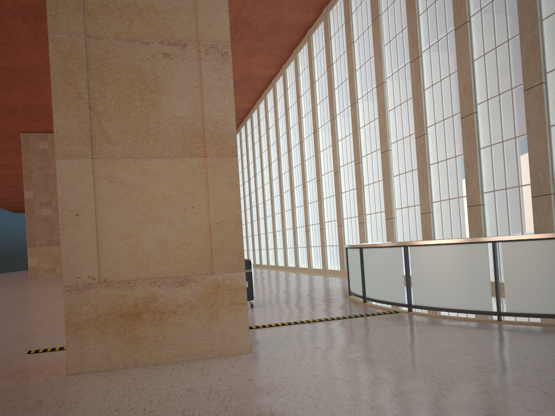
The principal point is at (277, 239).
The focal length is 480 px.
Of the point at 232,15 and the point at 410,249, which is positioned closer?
the point at 410,249

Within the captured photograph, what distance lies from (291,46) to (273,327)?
31.2 meters

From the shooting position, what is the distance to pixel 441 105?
66.6 feet

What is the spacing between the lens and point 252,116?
53.3 meters

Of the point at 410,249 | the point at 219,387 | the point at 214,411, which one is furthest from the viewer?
the point at 410,249

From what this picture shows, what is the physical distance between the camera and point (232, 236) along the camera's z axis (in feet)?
28.0

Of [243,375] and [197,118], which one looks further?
[197,118]

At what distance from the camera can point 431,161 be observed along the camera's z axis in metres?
21.3

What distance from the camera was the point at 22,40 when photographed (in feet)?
109

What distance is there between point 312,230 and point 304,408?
103 ft

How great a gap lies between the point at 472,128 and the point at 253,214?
128 ft

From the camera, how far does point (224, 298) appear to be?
8.47m

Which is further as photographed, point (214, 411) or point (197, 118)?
point (197, 118)

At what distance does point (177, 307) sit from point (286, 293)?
11.0m

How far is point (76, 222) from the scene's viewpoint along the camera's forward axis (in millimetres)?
7865

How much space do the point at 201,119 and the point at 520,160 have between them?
40.6ft

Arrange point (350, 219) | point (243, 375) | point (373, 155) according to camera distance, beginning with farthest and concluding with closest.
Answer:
point (350, 219)
point (373, 155)
point (243, 375)

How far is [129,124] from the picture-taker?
8.16 meters

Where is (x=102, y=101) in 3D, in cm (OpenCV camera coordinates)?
(-294, -233, 807)

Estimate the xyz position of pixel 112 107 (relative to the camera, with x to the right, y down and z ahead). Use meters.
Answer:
(-2.79, -2.23, 8.11)

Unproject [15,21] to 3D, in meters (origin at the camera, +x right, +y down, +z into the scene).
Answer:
(-16.70, -13.93, 30.63)

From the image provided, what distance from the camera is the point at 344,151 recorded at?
3012cm

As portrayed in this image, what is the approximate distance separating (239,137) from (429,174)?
41857mm
